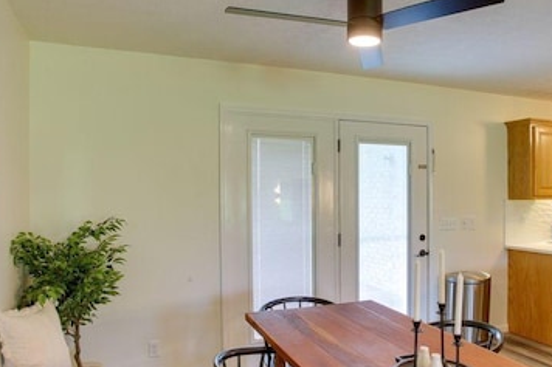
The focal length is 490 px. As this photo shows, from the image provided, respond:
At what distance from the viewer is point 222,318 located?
11.9ft

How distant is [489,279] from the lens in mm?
4192

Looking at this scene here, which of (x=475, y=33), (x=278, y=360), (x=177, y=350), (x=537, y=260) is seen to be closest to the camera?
(x=278, y=360)

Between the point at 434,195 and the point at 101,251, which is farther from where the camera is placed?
the point at 434,195

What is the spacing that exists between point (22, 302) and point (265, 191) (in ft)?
5.57

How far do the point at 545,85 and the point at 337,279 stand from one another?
258 centimetres

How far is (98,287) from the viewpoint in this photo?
2.85 meters

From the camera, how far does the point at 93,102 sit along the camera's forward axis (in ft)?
11.3

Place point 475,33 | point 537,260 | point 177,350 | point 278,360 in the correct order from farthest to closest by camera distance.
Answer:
1. point 537,260
2. point 177,350
3. point 475,33
4. point 278,360

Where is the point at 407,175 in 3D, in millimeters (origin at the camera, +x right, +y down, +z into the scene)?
(1168, -67, 4217)

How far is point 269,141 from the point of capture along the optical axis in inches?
149

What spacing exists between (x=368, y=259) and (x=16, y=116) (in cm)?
269

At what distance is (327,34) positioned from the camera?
9.89 ft

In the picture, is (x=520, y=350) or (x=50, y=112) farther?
(x=520, y=350)

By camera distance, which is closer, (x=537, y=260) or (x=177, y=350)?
(x=177, y=350)

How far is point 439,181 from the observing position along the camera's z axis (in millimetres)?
4350

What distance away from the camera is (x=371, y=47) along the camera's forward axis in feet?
7.41

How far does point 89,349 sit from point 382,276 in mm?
2290

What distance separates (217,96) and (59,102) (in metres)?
1.01

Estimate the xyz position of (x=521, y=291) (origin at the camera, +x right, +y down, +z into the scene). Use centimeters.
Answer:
(239, 105, 444)

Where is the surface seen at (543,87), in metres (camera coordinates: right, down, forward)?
(2.47, -0.89, 4.27)

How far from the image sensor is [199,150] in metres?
3.62

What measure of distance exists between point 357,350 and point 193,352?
1.96m
